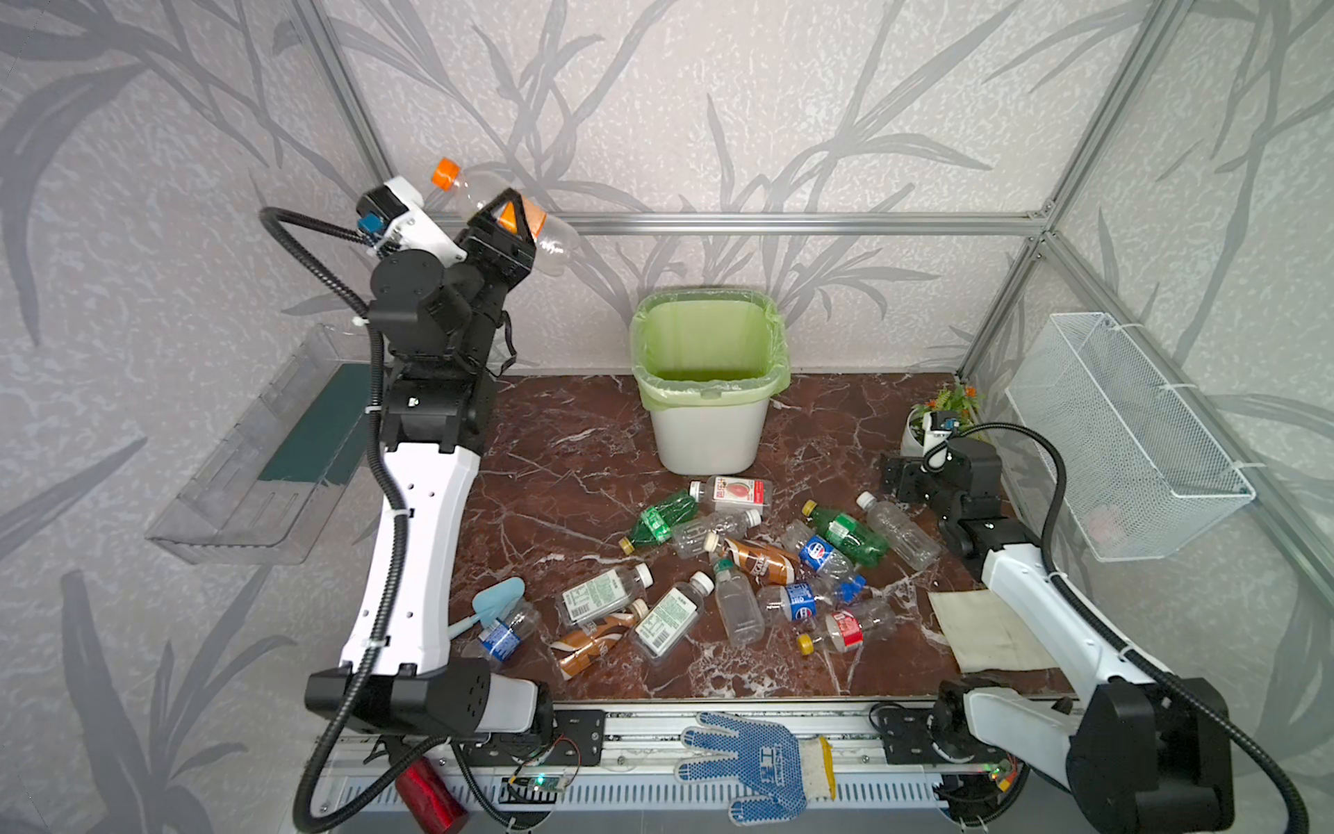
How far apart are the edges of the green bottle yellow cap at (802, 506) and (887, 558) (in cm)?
17.1
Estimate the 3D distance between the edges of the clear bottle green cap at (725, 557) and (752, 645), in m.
0.145
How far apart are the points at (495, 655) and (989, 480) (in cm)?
74.8
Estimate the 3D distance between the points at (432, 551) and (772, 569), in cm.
58.1
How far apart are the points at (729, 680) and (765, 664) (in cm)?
6.3
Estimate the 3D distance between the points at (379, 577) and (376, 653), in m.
0.056
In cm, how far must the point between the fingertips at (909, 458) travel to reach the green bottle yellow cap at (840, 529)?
17.5
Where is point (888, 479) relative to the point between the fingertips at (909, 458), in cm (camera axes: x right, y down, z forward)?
-6.2, 2.6, -7.4
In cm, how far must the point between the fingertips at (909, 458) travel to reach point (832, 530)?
18.7
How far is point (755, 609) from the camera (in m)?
0.829
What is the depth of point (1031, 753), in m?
0.536
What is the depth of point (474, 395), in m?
0.459
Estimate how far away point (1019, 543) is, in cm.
58.9
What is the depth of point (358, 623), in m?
0.396
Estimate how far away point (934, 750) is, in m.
0.738
